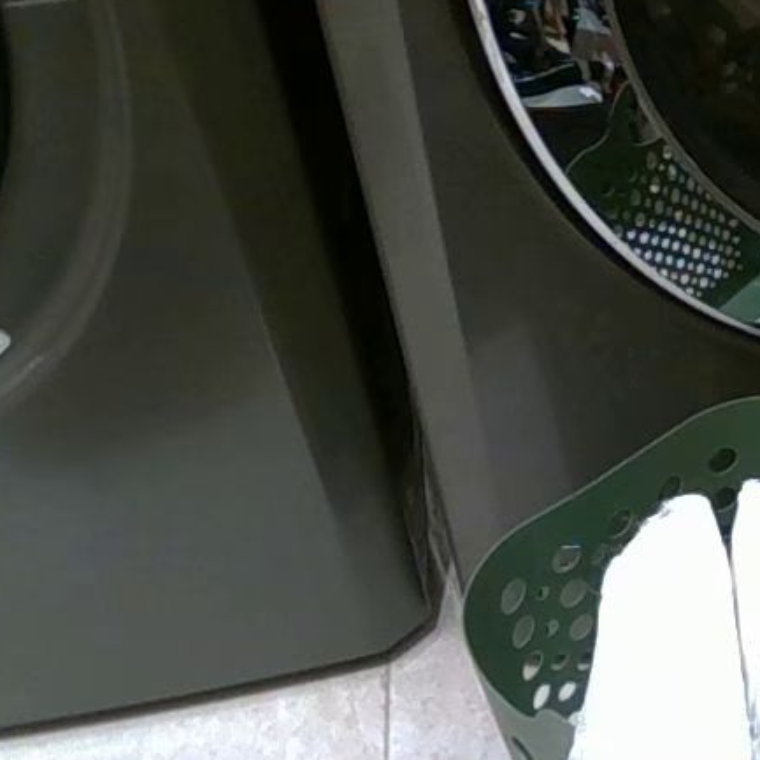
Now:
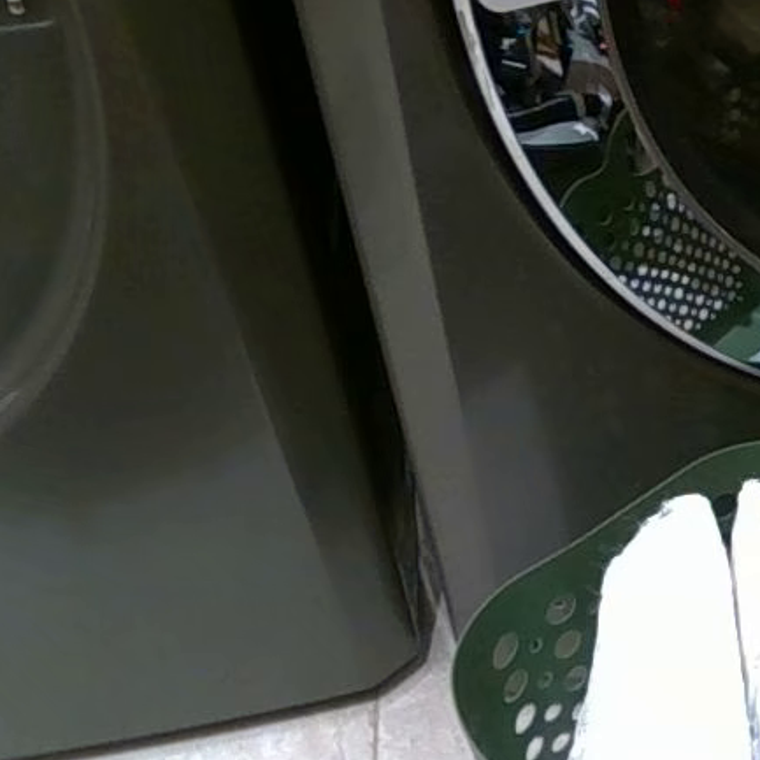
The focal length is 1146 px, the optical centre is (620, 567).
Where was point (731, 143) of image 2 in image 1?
[725, 104]
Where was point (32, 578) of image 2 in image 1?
[57, 540]
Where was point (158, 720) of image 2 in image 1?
[177, 683]
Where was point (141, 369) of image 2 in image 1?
[162, 332]
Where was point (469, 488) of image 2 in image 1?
[477, 449]
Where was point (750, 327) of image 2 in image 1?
[750, 294]
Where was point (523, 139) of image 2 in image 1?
[530, 104]
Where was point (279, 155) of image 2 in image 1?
[294, 123]
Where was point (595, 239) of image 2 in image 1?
[599, 207]
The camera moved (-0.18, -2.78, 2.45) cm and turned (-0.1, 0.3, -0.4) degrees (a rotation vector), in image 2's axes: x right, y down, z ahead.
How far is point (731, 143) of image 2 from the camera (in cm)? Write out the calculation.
In image 1: (725, 104)
Lens distortion: small
Without the rotation = (725, 104) rotated by (0.1, -0.3, 0.4) degrees = (722, 103)
Shift in y = 103 - 143 = -40 px
Pixels from centre = 103 - 567 = -464 px
Depth = (focal length * move down - pixels from centre * move ahead) / shift = (1146 * (-2.78) - (-464) * 2.45) / (-40) = (-3185.88 - (-1136.8)) / (-40) = -2049.08 / (-40) = 51.2 cm
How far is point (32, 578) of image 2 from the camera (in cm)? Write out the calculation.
In image 1: (57, 540)
Lens distortion: small
Without the rotation = (57, 540) rotated by (0.1, -0.3, 0.4) degrees = (50, 534)
Shift in y = 534 - 578 = -44 px
Pixels from centre = 534 - 567 = -33 px
Depth = (focal length * move down - pixels from centre * move ahead) / shift = (1146 * (-2.78) - (-33) * 2.45) / (-44) = (-3185.88 - (-80.85)) / (-44) = -3105.03 / (-44) = 70.6 cm
